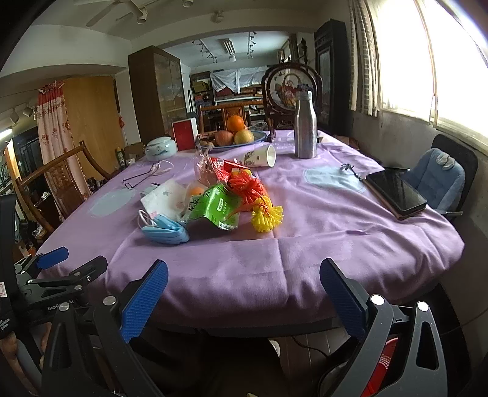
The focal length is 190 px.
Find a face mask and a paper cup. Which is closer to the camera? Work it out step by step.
Face mask: at (160, 229), depth ≈ 26.0 cm
Paper cup: at (263, 156), depth ≈ 49.3 cm
Depths: 26.0 < 49.3
Answer: face mask
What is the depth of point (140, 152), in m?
2.034
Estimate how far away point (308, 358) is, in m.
0.633
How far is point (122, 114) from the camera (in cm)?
214.4
